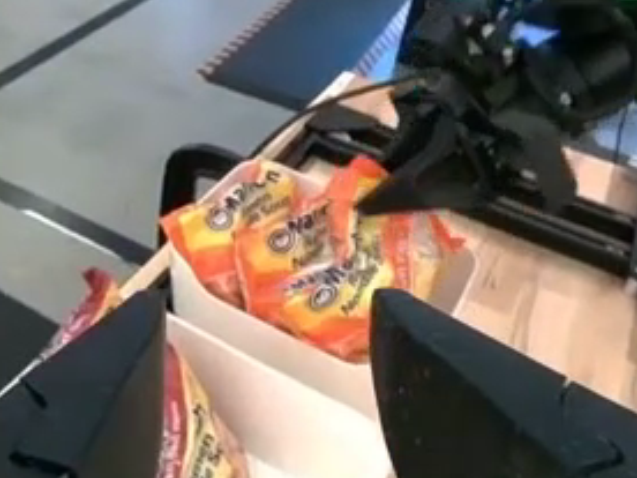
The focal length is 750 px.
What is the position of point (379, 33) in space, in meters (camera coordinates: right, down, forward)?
(0.218, -0.764, 2.799)

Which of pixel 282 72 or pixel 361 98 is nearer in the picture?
pixel 361 98

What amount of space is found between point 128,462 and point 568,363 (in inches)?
22.64

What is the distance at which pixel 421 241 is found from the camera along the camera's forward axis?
1.785ft

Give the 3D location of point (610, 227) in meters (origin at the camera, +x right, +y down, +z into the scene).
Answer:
(0.259, -0.012, 0.723)

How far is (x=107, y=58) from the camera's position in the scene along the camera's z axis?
232.8 cm

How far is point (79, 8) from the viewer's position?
2571 mm

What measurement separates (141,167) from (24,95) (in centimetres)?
48.1

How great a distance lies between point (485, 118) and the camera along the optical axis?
467mm

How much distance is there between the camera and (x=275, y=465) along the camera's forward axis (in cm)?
47.9

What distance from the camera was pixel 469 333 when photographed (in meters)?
0.093

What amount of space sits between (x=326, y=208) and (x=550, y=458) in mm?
462

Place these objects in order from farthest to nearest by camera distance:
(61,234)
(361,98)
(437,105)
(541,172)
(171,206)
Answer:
(61,234)
(361,98)
(171,206)
(437,105)
(541,172)

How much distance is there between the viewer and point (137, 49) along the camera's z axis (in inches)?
94.66

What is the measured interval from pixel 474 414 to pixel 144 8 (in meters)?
2.804

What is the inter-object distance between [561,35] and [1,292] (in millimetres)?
1325

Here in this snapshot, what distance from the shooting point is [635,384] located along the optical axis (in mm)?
605

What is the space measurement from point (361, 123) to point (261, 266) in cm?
31.0

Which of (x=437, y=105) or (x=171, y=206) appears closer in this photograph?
(x=437, y=105)

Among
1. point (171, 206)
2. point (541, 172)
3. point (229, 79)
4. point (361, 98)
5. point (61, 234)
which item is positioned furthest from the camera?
point (229, 79)

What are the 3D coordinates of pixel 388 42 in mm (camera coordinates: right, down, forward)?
(247, -717, 2756)

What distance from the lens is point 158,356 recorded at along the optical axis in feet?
0.294

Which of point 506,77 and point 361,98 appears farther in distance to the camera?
point 361,98
